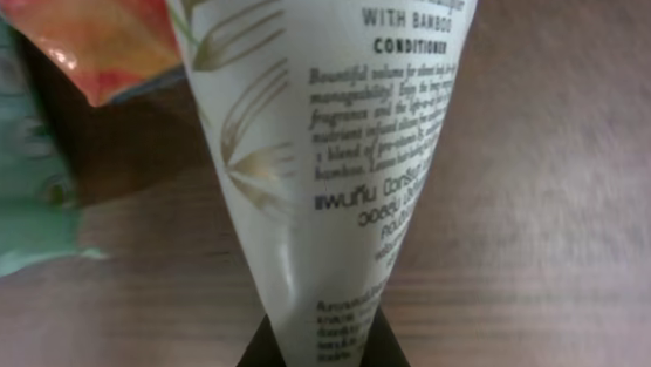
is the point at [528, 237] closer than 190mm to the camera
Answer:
Yes.
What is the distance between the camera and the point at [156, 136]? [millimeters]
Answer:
118mm.
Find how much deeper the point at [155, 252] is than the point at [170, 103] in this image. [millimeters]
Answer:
31mm.
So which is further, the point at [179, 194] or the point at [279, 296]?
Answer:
The point at [179, 194].
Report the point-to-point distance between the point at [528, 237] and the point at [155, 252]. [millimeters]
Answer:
133mm.
